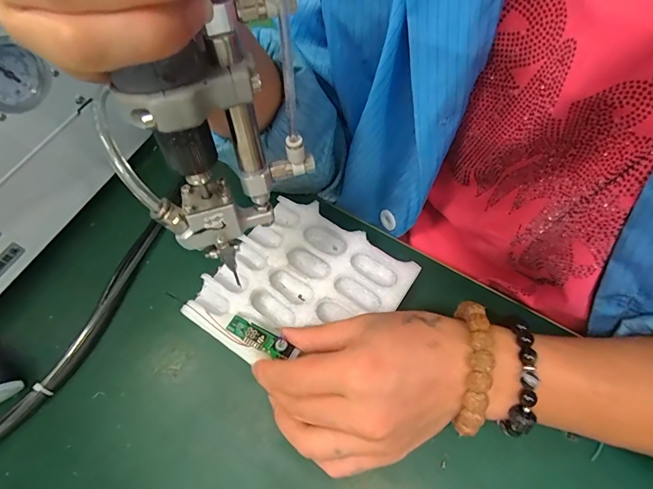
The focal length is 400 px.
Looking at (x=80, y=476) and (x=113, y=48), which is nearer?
(x=113, y=48)

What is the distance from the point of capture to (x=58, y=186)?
1.017 ft

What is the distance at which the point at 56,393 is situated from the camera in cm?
28.8

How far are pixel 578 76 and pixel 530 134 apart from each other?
0.044m

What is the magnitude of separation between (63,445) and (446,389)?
25.6cm

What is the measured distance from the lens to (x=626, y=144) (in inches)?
8.16

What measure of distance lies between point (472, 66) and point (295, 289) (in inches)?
7.72

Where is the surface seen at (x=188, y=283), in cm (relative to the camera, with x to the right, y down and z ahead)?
(-10.9, 3.1, 31.8)

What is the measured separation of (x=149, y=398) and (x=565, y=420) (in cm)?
26.9

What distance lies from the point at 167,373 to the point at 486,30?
0.982 feet

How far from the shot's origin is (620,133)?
0.682 ft

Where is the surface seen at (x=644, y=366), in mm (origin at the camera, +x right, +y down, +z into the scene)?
(167, 64, 211)

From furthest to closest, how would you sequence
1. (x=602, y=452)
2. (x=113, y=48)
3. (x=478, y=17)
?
(x=602, y=452) > (x=478, y=17) > (x=113, y=48)

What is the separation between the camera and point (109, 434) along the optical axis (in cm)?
27.7

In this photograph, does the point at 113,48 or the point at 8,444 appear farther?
the point at 8,444

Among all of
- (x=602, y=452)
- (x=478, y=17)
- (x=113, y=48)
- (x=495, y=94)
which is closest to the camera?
(x=113, y=48)

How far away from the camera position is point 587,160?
0.231 m

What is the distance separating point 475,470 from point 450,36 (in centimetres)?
26.4

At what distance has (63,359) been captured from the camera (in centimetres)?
29.0

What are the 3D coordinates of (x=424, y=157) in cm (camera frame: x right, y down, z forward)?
(6.4, -5.7, 26.3)

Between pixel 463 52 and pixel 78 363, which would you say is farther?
pixel 78 363

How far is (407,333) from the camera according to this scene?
228mm

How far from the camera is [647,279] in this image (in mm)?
225
